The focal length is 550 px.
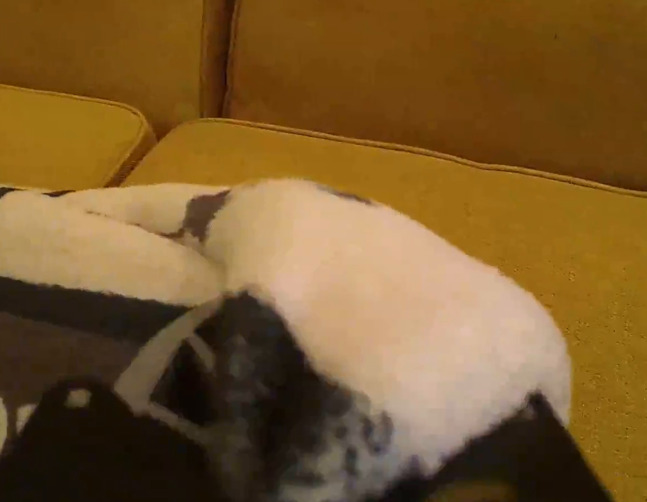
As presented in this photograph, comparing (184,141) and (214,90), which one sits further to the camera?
(214,90)

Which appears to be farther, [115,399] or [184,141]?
[184,141]

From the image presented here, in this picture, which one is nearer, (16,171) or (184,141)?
(16,171)

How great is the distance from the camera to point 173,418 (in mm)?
81

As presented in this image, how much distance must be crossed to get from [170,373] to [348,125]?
43.4cm

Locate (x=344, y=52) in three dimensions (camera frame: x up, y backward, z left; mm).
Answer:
(180, -484, -21)

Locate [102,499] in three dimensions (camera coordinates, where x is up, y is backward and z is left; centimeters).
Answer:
(-3.1, -6.6, 2.6)

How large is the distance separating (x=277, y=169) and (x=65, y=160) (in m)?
0.19

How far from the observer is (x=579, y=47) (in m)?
0.42

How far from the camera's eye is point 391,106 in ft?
1.57

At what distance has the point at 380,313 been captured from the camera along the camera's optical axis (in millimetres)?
91

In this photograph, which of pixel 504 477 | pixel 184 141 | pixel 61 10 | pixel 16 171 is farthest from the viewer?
pixel 61 10

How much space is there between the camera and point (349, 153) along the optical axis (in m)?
0.47

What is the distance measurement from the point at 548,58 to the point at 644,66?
7.6 cm

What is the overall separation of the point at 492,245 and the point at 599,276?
0.07 meters

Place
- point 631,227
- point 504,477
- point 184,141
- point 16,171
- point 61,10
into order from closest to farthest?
point 504,477
point 631,227
point 16,171
point 184,141
point 61,10

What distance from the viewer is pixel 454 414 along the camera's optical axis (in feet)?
0.27

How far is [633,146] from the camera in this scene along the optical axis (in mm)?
432

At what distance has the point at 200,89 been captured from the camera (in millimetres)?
580

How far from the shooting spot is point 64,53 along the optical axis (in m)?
0.55

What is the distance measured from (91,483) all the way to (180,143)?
458 mm

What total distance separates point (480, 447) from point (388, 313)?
0.078 feet

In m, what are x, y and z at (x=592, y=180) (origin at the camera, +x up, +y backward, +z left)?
(0.054, -0.448, -0.226)
